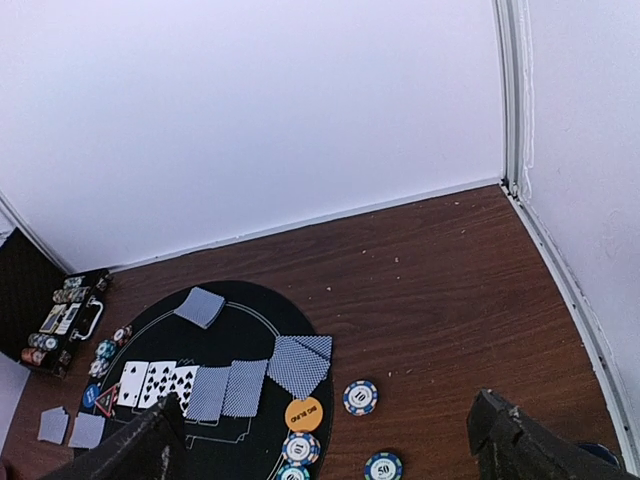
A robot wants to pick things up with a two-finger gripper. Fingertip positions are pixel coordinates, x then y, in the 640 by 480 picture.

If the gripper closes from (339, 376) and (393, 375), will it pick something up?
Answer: No

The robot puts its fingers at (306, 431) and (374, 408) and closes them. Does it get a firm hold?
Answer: No

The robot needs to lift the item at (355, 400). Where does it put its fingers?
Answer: [[339, 413], [384, 386]]

